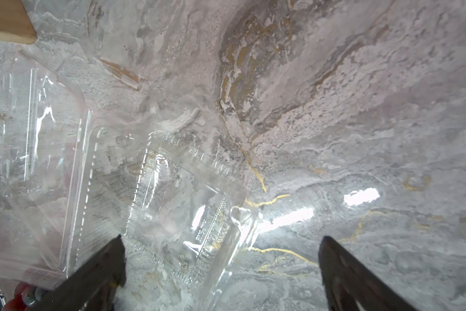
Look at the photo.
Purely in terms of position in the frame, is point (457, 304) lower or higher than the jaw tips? lower
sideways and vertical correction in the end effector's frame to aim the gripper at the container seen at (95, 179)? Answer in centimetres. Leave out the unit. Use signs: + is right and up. [-14.4, -5.7]
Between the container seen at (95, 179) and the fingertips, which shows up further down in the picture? the fingertips
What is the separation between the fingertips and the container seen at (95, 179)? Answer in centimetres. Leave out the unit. 19.7
